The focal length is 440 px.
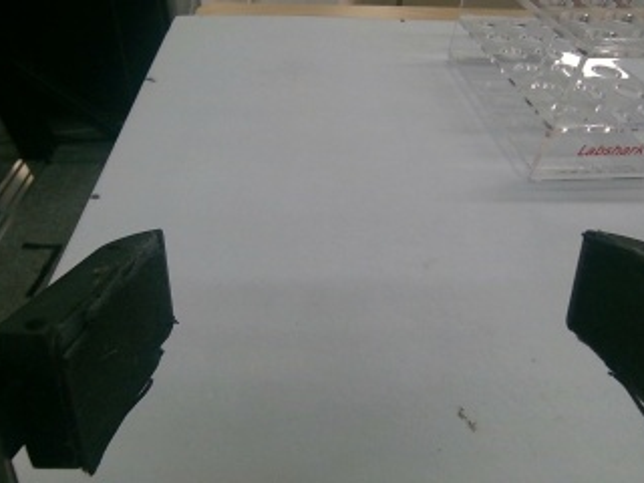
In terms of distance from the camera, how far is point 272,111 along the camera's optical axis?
0.897 feet

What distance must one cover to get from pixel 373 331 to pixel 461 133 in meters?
0.16

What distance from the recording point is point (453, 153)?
25.0 cm

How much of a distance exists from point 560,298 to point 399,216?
78mm

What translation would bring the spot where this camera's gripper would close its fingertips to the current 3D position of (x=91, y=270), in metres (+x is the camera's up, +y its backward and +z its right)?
(-0.003, 0.038, -0.049)

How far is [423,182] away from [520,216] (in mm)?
51

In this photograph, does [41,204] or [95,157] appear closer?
[41,204]

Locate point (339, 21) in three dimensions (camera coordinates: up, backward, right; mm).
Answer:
(197, -389, 15)

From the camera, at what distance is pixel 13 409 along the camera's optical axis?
0.06 meters

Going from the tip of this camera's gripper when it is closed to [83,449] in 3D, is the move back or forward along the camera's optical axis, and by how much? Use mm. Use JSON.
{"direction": "back", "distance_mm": 49}

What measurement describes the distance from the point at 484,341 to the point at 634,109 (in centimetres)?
14.7

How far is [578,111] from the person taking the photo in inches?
8.42

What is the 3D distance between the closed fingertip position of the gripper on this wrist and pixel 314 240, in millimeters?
86

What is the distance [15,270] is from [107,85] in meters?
0.56

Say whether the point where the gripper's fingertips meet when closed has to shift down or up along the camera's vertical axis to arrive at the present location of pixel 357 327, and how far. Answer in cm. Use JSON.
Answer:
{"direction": "down", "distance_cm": 3.1}

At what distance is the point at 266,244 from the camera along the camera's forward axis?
7.65 inches

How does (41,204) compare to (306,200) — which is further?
(41,204)

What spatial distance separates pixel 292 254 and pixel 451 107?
16.8cm

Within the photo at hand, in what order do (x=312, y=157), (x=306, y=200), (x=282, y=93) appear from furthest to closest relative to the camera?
(x=282, y=93), (x=312, y=157), (x=306, y=200)

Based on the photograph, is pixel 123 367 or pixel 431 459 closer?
pixel 123 367

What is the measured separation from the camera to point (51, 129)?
1.23 meters

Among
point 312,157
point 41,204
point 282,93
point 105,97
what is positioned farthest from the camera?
point 105,97

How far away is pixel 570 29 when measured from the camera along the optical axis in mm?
204

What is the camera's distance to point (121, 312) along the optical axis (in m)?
0.07

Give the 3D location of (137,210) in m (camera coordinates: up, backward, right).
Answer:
(0.015, -0.206, -0.087)

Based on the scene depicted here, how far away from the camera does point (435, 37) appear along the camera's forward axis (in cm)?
37.4

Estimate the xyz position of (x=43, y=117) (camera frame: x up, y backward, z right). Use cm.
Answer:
(34.0, -119.5, -76.6)
